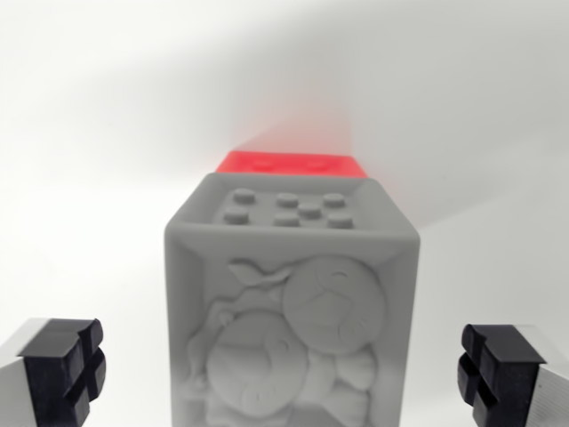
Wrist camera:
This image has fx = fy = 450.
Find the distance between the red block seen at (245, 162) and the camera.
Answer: 181 millimeters
